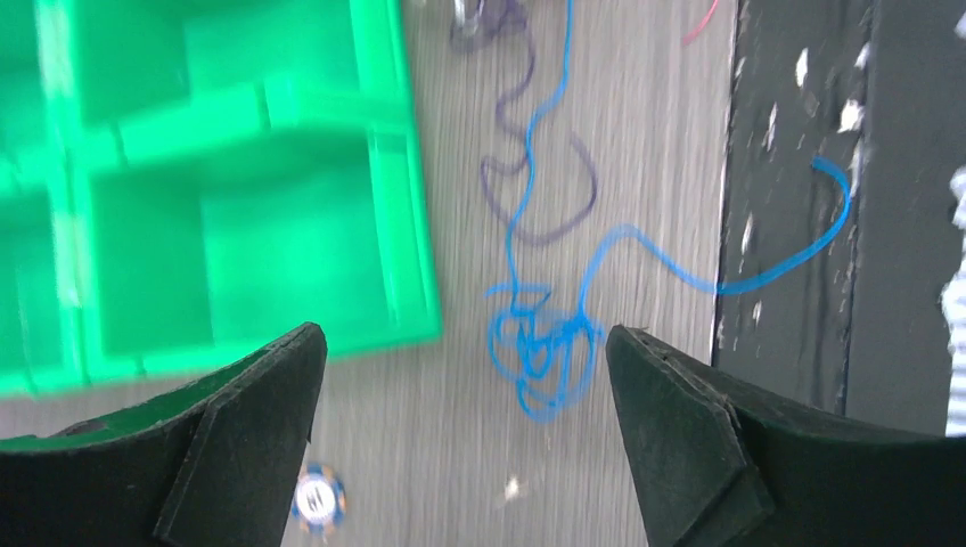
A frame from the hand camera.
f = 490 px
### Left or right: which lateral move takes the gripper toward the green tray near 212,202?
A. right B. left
B

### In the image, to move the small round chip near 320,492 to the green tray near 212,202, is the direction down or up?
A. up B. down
A

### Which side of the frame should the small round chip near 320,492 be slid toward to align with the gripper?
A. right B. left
A

